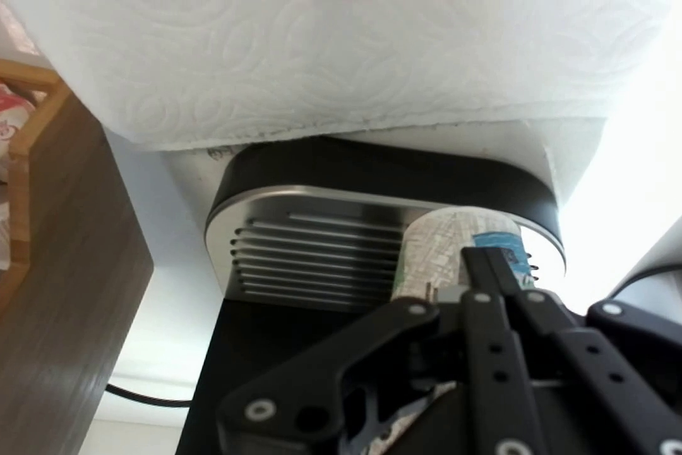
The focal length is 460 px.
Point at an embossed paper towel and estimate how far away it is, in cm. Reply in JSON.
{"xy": [197, 73], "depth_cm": 19.6}
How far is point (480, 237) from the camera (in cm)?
18.9
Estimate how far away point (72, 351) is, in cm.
24.8
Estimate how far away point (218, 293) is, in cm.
38.1
